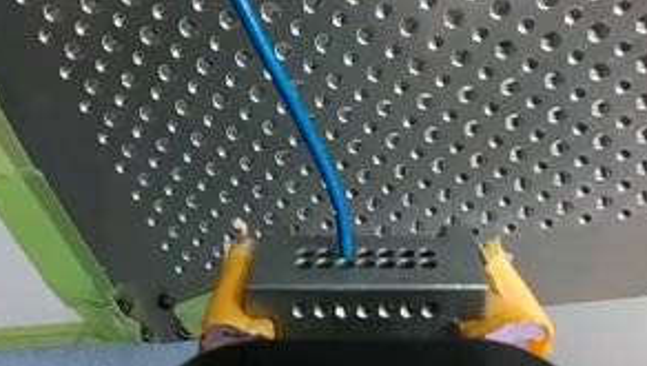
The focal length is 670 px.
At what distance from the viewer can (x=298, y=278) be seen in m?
0.115

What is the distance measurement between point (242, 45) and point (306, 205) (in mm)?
101

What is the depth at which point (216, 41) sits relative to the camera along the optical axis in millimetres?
319

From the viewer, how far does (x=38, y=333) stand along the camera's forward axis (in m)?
0.491

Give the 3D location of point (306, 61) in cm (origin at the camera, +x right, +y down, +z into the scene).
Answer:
(-0.8, -5.8, 31.6)

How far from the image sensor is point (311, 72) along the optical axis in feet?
1.048

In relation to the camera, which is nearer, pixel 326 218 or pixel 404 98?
pixel 404 98

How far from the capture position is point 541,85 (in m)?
0.309

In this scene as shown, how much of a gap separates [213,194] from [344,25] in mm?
128

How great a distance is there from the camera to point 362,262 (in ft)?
0.391

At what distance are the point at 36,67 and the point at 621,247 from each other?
32.2 cm

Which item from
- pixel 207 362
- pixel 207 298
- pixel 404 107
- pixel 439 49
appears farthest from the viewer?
pixel 207 298

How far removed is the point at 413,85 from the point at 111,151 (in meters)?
0.166

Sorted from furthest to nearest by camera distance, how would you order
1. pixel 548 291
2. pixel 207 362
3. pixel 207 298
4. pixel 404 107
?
pixel 207 298 > pixel 548 291 > pixel 404 107 > pixel 207 362

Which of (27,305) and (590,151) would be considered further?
(27,305)

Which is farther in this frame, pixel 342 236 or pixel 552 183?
pixel 552 183

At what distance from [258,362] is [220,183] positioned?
0.959 ft

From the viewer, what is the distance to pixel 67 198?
0.391 meters

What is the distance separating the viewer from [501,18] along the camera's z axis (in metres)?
0.291

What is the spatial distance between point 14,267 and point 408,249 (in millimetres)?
385

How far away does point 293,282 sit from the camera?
0.374ft

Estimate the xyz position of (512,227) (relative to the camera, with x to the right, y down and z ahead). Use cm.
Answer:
(10.6, 2.5, 36.8)

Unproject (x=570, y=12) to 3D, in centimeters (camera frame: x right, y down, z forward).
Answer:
(10.9, -7.5, 28.9)
